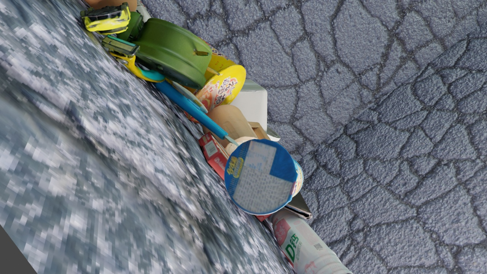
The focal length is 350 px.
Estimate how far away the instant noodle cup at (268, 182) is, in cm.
49.3
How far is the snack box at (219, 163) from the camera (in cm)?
55.4
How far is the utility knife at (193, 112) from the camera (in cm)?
54.0
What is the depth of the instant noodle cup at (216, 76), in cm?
64.8
